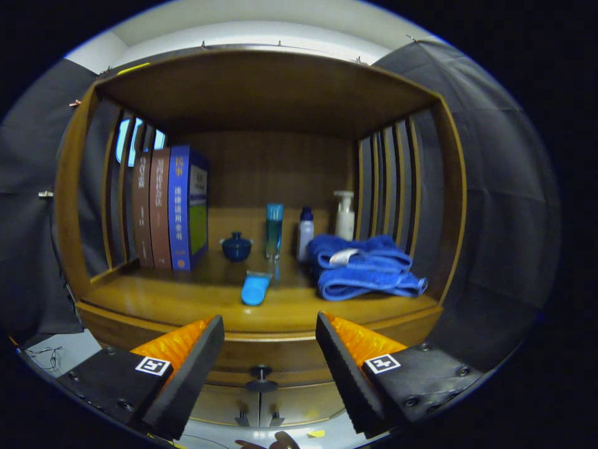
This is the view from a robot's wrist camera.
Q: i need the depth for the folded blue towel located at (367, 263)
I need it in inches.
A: 11.0 in.
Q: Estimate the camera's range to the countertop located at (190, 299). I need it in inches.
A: 9.3 in.
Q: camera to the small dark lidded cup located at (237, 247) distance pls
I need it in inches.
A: 16.1 in.
